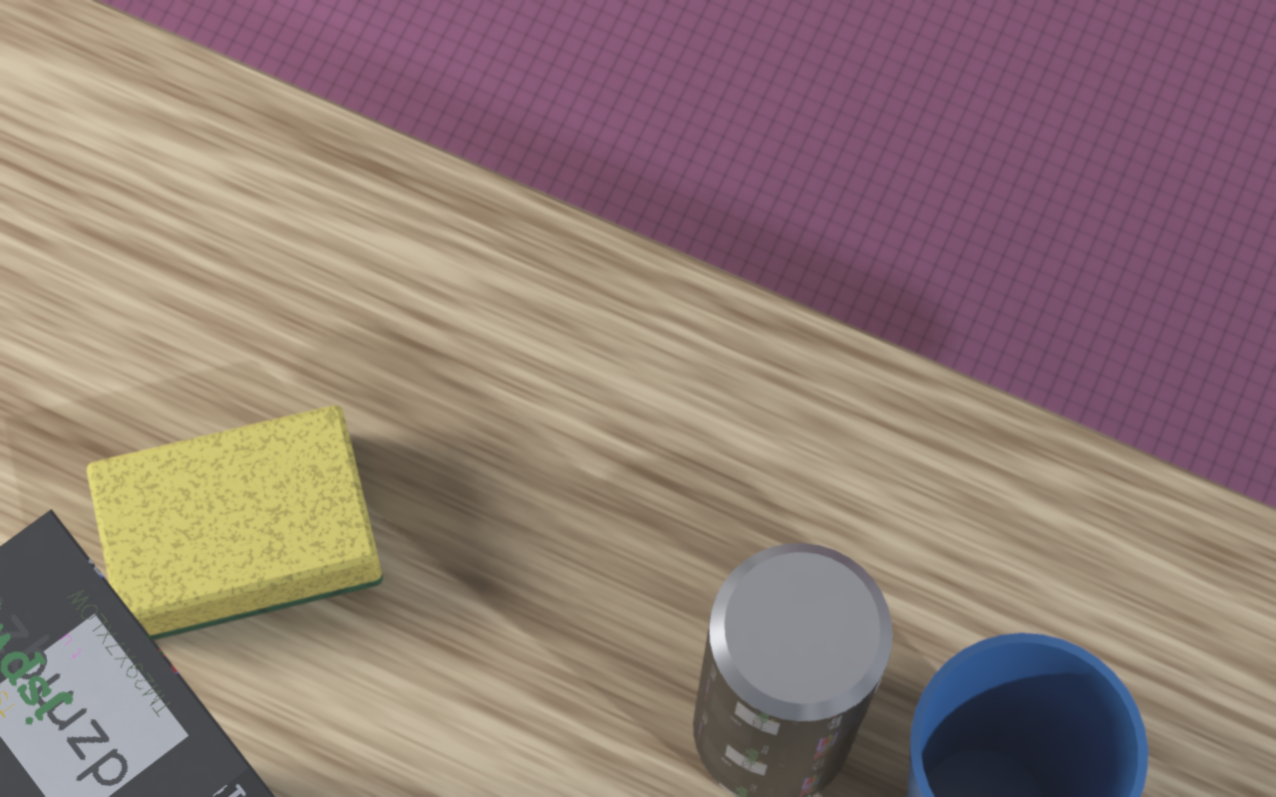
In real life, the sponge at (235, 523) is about 8.7 cm long.
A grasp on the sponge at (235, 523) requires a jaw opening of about 6.2 cm.
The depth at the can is 77.2 cm.
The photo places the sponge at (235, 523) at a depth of 89.0 cm.
